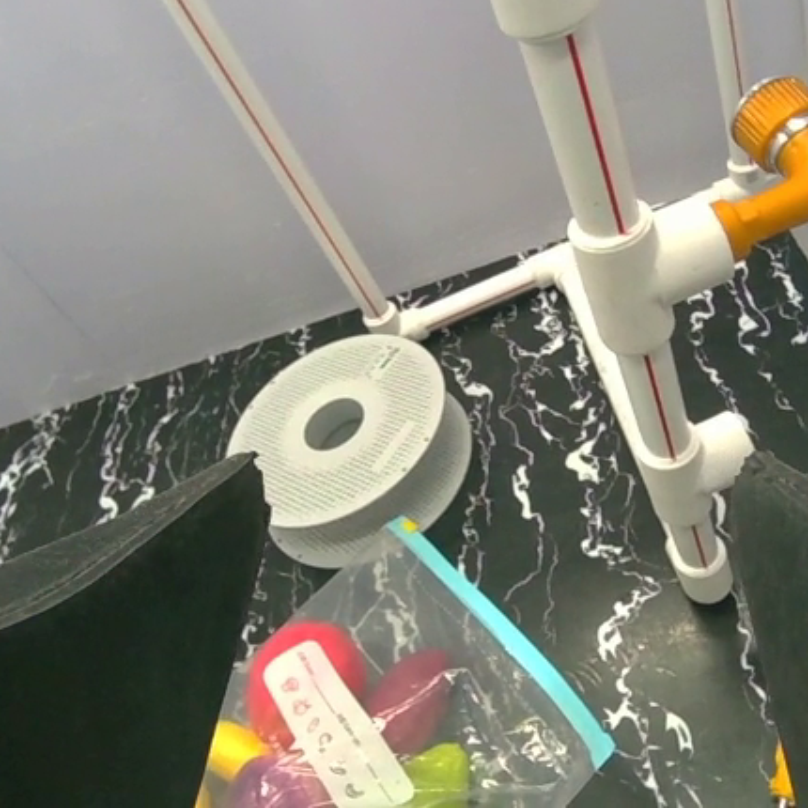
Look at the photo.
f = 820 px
Measured at the fingertips, my distance to the bag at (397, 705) is 390 millimeters.
